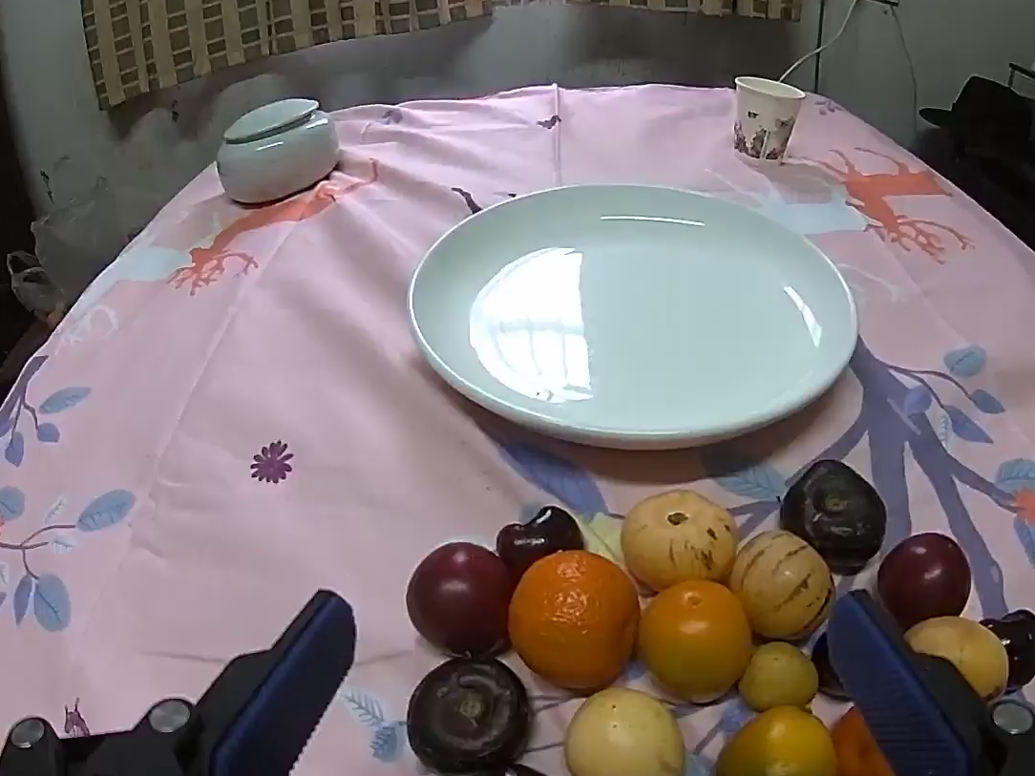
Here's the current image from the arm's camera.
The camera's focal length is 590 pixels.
Prompt: If this photo were rotated a quarter turn counterclockwise, would the orange located at [576, 602] end up below or above the paper cup?
Response: below

Prompt: With the gripper at the image centre, which of its sides is more likely to bump the small yellow-tan fruit located at [676, 537], left or right?
Response: right

Prompt: Answer false or true: the paper cup is to the right of the orange located at [576, 602].
Response: true

Prompt: If this image were a map with north pointing up, which of the orange located at [576, 602] or the paper cup would lie further north?
Response: the paper cup

Prompt: Which of the paper cup or the small yellow-tan fruit located at [676, 537] survives longer if the picture is cropped upward from its bottom?
Response: the paper cup

